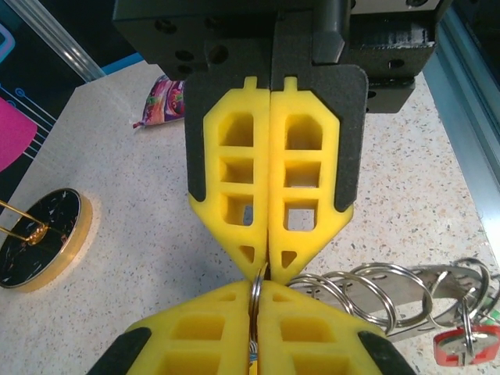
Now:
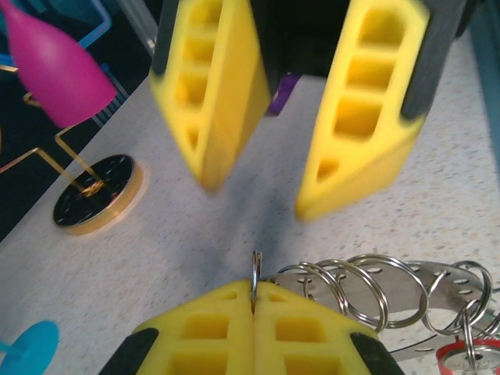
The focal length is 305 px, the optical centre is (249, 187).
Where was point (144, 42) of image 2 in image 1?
[60, 54]
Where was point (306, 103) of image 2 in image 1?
hidden
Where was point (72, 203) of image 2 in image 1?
[15, 257]
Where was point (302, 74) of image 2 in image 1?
moved
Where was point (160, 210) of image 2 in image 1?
[120, 244]
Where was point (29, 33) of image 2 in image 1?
out of view
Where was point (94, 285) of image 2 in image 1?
[63, 346]
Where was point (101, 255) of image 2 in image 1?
[64, 308]
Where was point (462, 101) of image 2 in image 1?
hidden
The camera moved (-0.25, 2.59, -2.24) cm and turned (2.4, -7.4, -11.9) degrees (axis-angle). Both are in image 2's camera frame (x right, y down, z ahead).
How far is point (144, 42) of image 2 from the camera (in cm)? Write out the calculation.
In image 1: (60, 54)
Lens distortion: small
Without the rotation = (60, 54) rotated by (-2.4, 7.4, 11.9) degrees = (140, 47)
Shift in y = 47 - 42 = 5 px, too small to triangulate
Estimated depth ≈ 79.5 cm
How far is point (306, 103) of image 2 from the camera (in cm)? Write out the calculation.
In image 1: hidden, so can't triangulate
Estimated depth ≈ 45.5 cm
